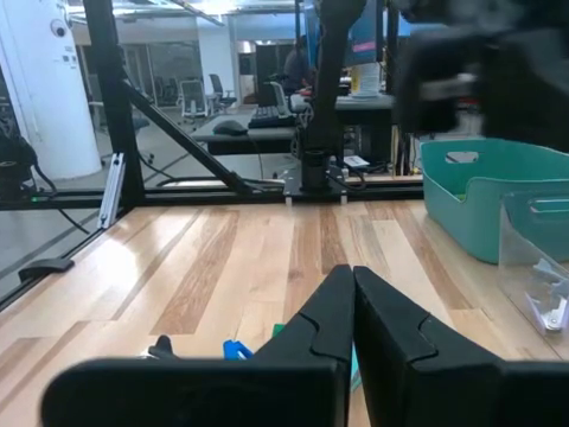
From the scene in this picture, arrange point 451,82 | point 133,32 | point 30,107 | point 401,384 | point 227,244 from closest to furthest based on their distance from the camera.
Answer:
point 401,384 < point 451,82 < point 227,244 < point 30,107 < point 133,32

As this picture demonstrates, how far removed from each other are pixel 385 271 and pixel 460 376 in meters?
0.465

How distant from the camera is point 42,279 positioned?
527 mm

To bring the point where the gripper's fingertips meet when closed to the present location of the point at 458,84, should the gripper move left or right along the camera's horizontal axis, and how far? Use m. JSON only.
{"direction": "right", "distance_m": 0.077}

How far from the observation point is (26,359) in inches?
14.83

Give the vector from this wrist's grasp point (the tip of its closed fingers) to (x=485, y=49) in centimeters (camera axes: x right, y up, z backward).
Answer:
(8.4, 10.4, -8.3)

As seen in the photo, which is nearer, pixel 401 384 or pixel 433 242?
pixel 401 384

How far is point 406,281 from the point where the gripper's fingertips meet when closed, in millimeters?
381

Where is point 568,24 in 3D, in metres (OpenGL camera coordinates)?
(0.157, 0.105, -0.200)

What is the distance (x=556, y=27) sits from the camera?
201 mm

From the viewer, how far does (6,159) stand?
78.9 centimetres

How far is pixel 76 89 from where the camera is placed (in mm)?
3204

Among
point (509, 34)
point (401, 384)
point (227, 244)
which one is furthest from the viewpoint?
point (227, 244)

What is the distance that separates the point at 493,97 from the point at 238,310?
1.075ft

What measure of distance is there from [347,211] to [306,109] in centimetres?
19.9

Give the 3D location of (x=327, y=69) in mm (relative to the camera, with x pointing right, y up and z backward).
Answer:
(71, 232, -620)

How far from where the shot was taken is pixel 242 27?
371.1 centimetres

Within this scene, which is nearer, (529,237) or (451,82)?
(451,82)

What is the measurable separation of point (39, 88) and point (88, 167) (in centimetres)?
68.1

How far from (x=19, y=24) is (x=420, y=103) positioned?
3.606 m

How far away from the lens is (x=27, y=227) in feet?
8.902

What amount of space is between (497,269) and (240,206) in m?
0.469

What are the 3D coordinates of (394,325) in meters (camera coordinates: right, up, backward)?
(0.020, -0.020, -0.068)

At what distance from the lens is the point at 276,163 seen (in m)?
1.245

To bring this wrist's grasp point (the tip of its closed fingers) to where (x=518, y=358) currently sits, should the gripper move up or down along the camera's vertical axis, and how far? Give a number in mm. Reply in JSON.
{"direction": "down", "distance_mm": 110}

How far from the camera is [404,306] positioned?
0.250 feet

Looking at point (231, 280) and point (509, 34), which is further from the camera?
point (231, 280)
